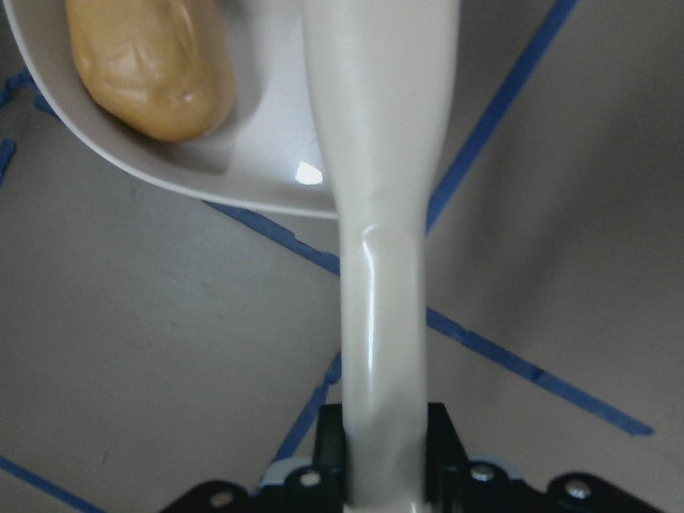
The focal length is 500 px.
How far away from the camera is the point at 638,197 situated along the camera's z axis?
0.290 metres

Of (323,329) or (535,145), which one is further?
(323,329)

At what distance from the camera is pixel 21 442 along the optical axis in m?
0.364

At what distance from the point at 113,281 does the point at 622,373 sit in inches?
13.20

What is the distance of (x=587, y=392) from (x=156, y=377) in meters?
0.288

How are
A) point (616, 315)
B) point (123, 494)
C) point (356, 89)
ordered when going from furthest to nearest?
point (123, 494) > point (616, 315) > point (356, 89)

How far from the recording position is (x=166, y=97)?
0.830 ft

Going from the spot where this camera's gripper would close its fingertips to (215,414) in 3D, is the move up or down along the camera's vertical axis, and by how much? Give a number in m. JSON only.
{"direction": "down", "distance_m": 0.052}

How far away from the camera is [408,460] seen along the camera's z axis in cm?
13.5

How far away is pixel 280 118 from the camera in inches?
11.46

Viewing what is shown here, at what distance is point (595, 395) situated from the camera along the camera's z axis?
32.4 centimetres

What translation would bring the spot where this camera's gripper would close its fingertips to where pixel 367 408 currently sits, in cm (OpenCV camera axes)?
(-0.6, -1.6, -2.5)

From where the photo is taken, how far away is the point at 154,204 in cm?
31.1

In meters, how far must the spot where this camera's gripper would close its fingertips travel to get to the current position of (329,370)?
0.174

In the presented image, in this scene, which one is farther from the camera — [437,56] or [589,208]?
[589,208]

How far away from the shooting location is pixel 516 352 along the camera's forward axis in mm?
320

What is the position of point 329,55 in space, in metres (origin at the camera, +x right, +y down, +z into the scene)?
(-0.004, -0.053, 0.131)

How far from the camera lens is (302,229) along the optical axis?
309mm

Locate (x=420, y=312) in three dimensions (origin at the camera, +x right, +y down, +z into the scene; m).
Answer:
(0.021, 0.015, 0.137)

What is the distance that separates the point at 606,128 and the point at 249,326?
0.247 meters

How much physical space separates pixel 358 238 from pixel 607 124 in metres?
0.217

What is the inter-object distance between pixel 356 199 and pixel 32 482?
384 millimetres

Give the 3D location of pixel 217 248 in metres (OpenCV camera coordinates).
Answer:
(-0.080, -0.005, 0.316)

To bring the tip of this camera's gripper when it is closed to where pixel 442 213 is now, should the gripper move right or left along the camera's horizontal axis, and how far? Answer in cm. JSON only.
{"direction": "right", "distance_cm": 4.8}

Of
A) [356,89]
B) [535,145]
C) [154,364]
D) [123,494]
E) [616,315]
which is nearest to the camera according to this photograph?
[356,89]

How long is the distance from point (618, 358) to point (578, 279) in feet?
0.199

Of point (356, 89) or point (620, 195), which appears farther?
point (620, 195)
